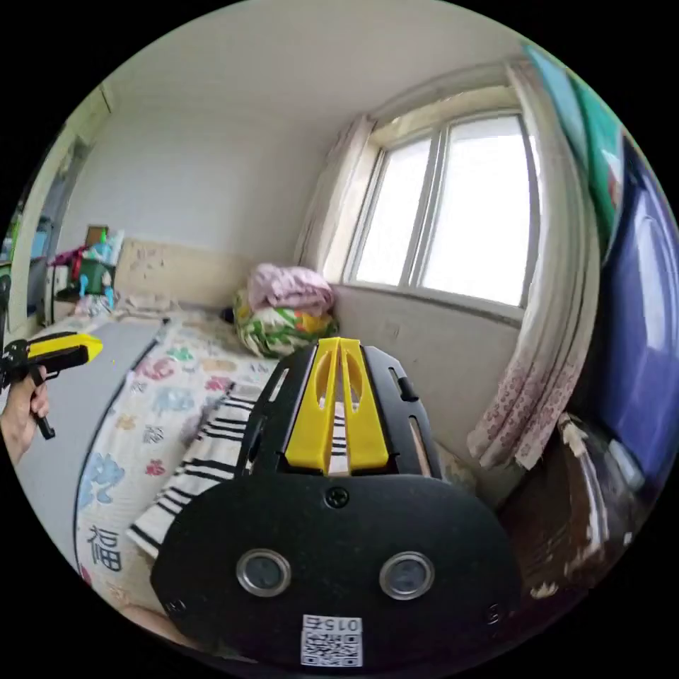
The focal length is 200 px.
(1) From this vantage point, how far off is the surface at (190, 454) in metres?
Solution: 0.3
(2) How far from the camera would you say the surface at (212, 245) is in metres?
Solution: 2.1
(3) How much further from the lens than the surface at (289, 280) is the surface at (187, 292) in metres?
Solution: 0.6
